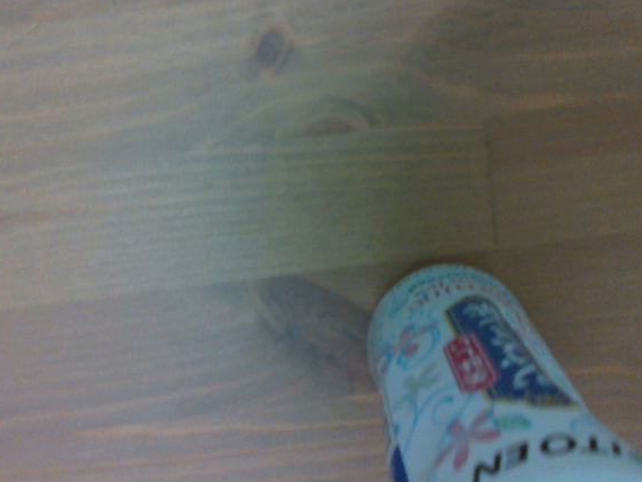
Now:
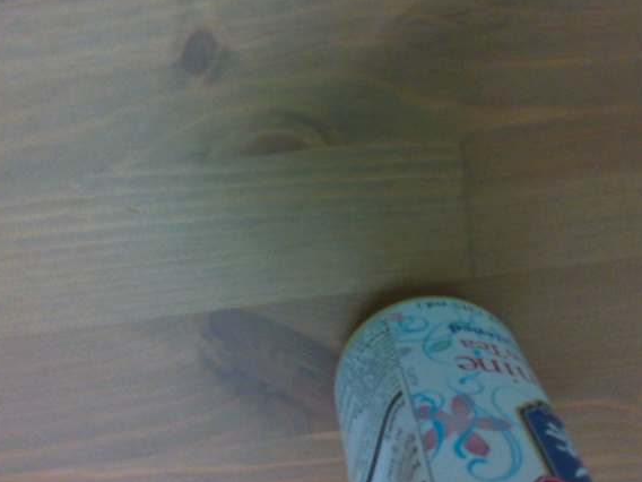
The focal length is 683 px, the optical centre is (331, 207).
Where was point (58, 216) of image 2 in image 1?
[144, 187]
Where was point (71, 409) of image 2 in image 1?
[143, 365]
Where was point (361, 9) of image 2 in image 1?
[401, 16]
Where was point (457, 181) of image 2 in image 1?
[482, 162]
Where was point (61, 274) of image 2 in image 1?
[143, 239]
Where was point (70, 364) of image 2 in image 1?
[145, 322]
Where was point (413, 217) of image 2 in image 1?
[445, 193]
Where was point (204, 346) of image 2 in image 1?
[262, 308]
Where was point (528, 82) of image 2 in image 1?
[540, 77]
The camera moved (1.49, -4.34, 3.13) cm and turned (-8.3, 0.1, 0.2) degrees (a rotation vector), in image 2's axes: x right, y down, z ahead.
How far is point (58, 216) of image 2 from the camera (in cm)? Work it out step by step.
Match in image 1: (144, 187)
Lens distortion: small
With the camera's turn undone = (144, 187) rotated by (8.3, -0.1, -0.2) degrees = (140, 87)
Shift in y = 87 − 216 = -129 px
Pixels from centre = 87 − 207 = -120 px
Depth = (focal length × move down − pixels from centre × move ahead) / shift = (683 × (-4.34) − (-120) × 3.13) / (-129) = (-2964.22 − (-375.6)) / (-129) = -2588.62 / (-129) = 20.1 cm
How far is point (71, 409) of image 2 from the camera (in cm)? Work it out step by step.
Match in image 1: (143, 365)
Lens distortion: small
With the camera's turn undone = (143, 365) rotated by (8.3, -0.1, -0.2) degrees = (146, 264)
Shift in y = 264 − 409 = -145 px
Pixels from centre = 264 − 207 = 57 px
Depth = (focal length × move down − pixels from centre × move ahead) / shift = (683 × (-4.34) − 57 × 3.13) / (-145) = (-2964.22 − 178.41) / (-145) = -3142.63 / (-145) = 21.7 cm
